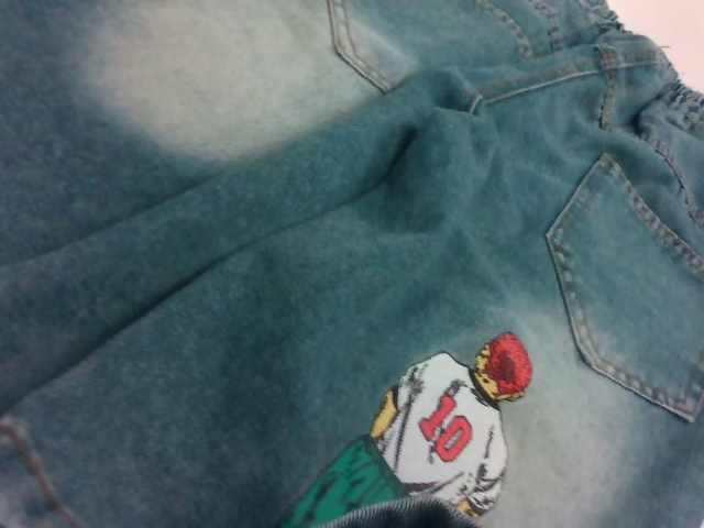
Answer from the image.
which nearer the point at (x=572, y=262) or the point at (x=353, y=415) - The point at (x=353, y=415).
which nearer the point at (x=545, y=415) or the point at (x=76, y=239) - The point at (x=76, y=239).
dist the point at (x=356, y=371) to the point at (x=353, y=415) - 1.6 cm.
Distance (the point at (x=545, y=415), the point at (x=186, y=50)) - 21.1 cm.
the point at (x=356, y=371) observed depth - 23.8 cm.
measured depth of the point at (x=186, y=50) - 27.2 cm.
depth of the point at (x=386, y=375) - 24.6 cm.
